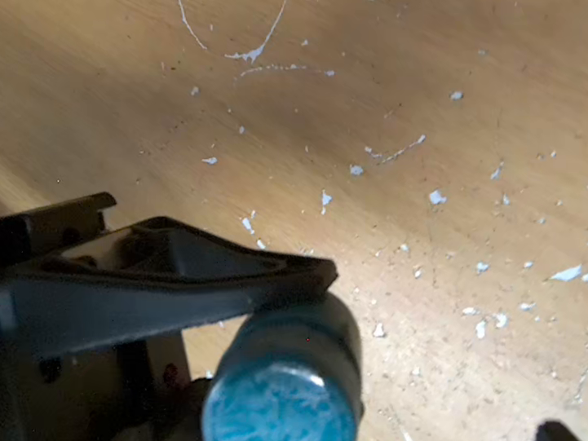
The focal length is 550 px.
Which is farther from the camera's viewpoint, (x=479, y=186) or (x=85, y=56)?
(x=85, y=56)

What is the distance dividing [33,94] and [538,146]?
384mm

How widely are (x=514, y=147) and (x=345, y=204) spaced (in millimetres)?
99

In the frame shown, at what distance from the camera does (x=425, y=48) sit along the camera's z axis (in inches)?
11.37

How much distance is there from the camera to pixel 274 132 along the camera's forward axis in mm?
340

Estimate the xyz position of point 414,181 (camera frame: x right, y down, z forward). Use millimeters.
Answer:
(68, -21, 300)

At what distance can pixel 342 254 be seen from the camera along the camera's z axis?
0.326 meters

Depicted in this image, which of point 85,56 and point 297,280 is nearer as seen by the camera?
point 297,280

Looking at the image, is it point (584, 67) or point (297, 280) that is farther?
point (584, 67)

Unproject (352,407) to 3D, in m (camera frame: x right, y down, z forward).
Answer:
(0.013, 0.034, 0.116)

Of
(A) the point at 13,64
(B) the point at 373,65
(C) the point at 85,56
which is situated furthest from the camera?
(A) the point at 13,64

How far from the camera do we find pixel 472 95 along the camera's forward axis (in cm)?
27.9

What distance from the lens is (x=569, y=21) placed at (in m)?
0.252

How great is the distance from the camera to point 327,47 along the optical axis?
317 mm

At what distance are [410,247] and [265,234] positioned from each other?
9.4 cm

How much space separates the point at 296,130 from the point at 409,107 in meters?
0.073

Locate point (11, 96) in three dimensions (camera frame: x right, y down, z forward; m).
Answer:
(-0.231, -0.098, 0.459)

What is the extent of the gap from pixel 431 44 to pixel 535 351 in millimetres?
158

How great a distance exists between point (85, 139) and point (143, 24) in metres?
0.096

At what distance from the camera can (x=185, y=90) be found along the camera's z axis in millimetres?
371

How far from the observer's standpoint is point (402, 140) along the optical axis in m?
0.300

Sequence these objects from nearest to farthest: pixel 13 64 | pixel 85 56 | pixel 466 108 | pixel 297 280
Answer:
pixel 297 280, pixel 466 108, pixel 85 56, pixel 13 64

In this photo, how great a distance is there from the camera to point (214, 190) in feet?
1.203
